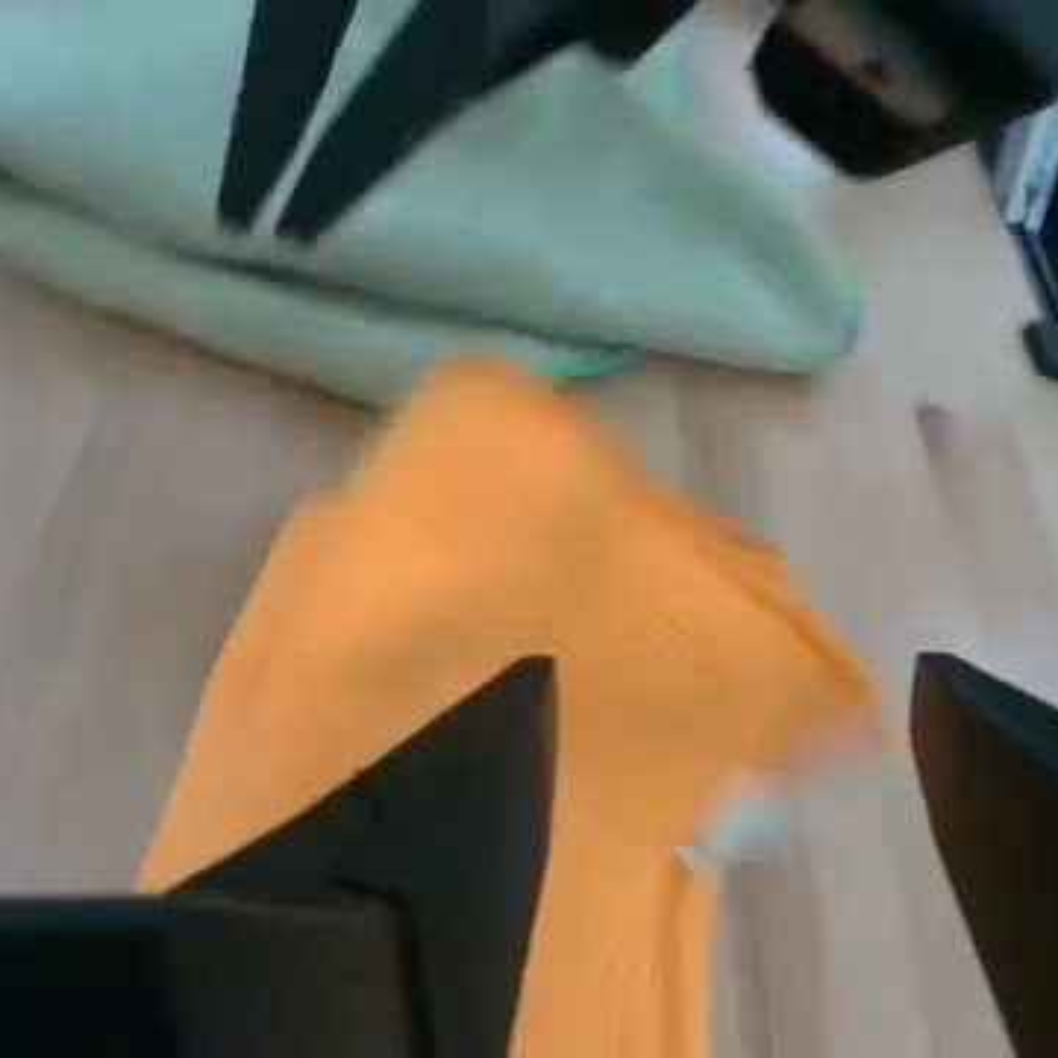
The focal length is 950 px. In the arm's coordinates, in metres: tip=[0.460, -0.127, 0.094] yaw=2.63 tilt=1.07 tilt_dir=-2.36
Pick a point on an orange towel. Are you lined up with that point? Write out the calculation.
Orange towel: pixel (501, 548)
Spot straight below the gripper: (481, 919)
Gap right in the image ≈ -0.008 m (measured in the arm's xy plane; from this camera angle, the point appears right of the landing spot)
Gap up in the image ≈ 0.076 m
Image right, in the arm's axes = (cos(yaw), sin(yaw)) = (cos(2.63), sin(2.63)) = (-0.872, 0.490)
Image up, in the arm's axes = (-sin(yaw), cos(yaw)) = (-0.490, -0.872)
Move = gap right × image right + gap up × image up = -0.008 × (-0.872, 0.490) + 0.076 × (-0.490, -0.872) = (-0.030, -0.070) m
Target = tip + move = (0.460, -0.127) + (-0.030, -0.070) = (0.430, -0.197) m
Distance to move = √((-0.030)² + (-0.070)²) = 0.076 m
Lined up (within 0.02 m)? 0.076 ≥ 0.02, so no
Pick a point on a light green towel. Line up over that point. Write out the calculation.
Light green towel: pixel (571, 245)
Spot straight below the gripper: (481, 919)
Gap right in the image ≈ -0.003 m
Gap up in the image ≈ 0.173 m
Image right, in the arm's axes = (cos(yaw), sin(yaw)) = (cos(2.63), sin(2.63)) = (-0.872, 0.490)
Image up, in the arm's axes = (-sin(yaw), cos(yaw)) = (-0.490, -0.872)
Move = gap right × image right + gap up × image up = -0.003 × (-0.872, 0.490) + 0.173 × (-0.490, -0.872) = (-0.082, -0.152) m
Target = tip + move = (0.460, -0.127) + (-0.082, -0.152) = (0.378, -0.279) m
Distance to move = √((-0.082)² + (-0.152)²) = 0.173 m
Lined up to begin with (within 0.02 m)? 0.173 ≥ 0.02, so no
